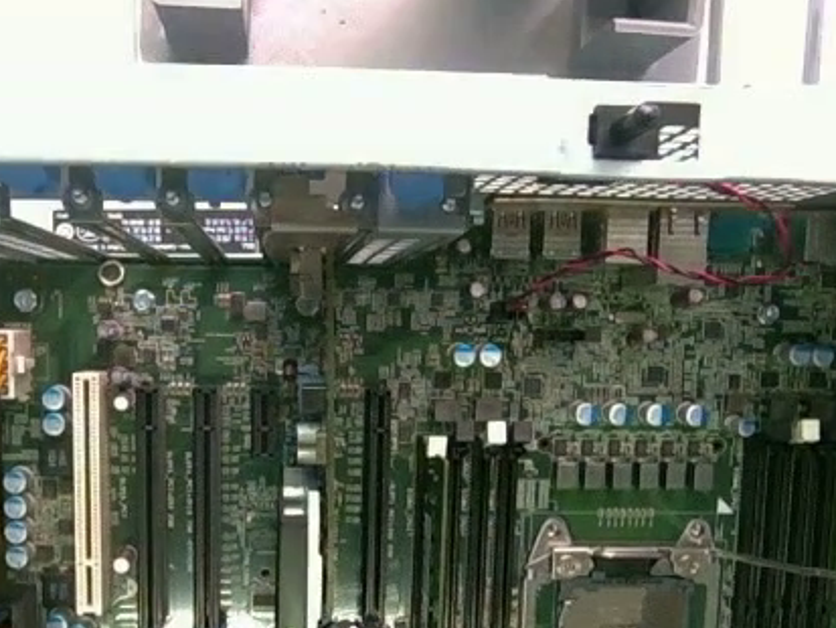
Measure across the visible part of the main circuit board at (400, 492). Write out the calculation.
True span: about 27.0 cm
Opposite edges: (6, 487), (739, 497)
Span in pixels = sqrt((739 - 6)^2 + (497 - 487)^2) = 733 px
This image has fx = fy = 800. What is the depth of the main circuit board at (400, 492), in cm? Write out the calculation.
Depth = focal length * true span / span in pixels = 800 * 27.0 / 733 = 29.5 cm
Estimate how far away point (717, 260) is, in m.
0.289
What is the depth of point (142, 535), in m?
0.290
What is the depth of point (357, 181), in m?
0.176
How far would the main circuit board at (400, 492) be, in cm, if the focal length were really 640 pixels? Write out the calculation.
Depth = focal length * true span / span in pixels = 640 * 27.0 / 733 = 23.6 cm
